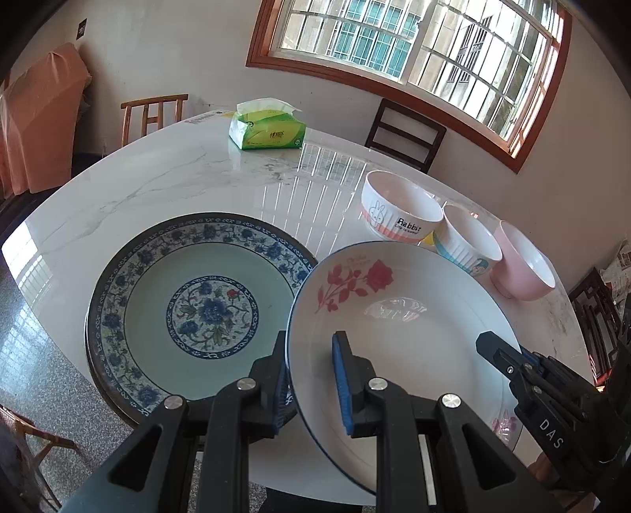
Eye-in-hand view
Which of the light wooden chair seen at column 154, row 114 and the blue floral plate seen at column 197, row 308 is at the greater distance from the camera? Reply in plain English. Answer: Farther: the light wooden chair
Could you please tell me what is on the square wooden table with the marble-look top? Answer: The table is actually round rather than square, and it holds plates, bowls and a tissue pack.
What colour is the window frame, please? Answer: Reddish brown
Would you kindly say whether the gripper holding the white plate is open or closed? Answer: Closed on the plate's rim
The spot at pixel column 462, row 346 — depth? (in inches) Reply in plain English. Answer: It's roughly 5.9 inches from the lens.
Find the distance between the green tissue pack seen at column 268, row 126 and the blue floral plate seen at column 197, row 308. (in inches) Reply in plain English. Answer: roughly 14.3 inches
